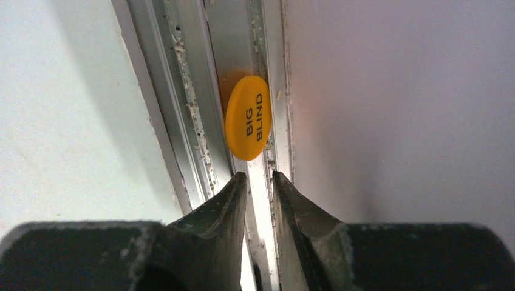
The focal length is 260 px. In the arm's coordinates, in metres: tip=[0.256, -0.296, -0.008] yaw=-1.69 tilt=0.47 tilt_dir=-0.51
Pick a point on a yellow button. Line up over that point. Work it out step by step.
Yellow button: pixel (249, 107)
Spot straight below the gripper: (251, 154)
Gap right in the picture ≈ -0.004 m
Gap up in the picture ≈ 0.039 m
Picture right, in the arm's axes = (cos(yaw), sin(yaw)) = (cos(-1.69), sin(-1.69)) = (-0.119, -0.993)
Picture up, in the arm's axes = (-sin(yaw), cos(yaw)) = (0.993, -0.119)
Move = gap right * picture right + gap up * picture up = -0.004 * (-0.119, -0.993) + 0.039 * (0.993, -0.119) = (0.039, -0.001) m
Target = tip + move = (0.256, -0.296) + (0.039, -0.001) = (0.295, -0.297) m
Distance to move = sqrt(0.039^2 + (-0.001)^2) = 0.039 m
Lined up to begin with (within 0.02 m)? 0.039 >= 0.02, so no
